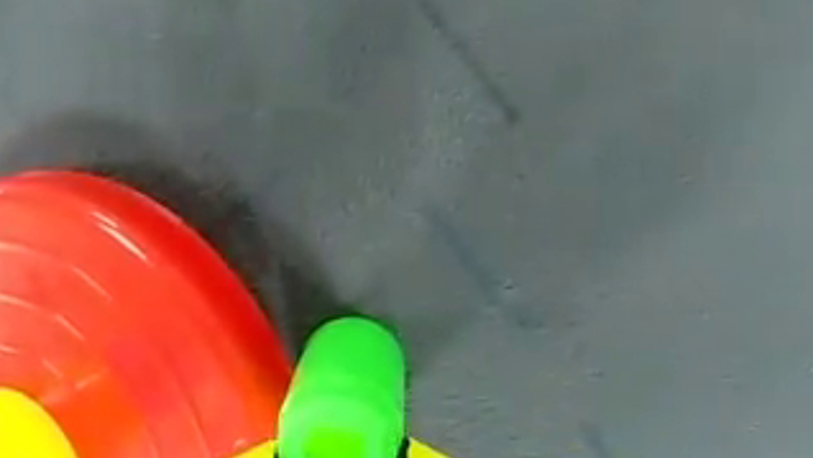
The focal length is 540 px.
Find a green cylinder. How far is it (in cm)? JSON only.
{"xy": [341, 408], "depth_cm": 8.7}
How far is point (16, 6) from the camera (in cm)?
14.4
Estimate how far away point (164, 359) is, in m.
0.12
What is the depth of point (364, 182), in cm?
13.7
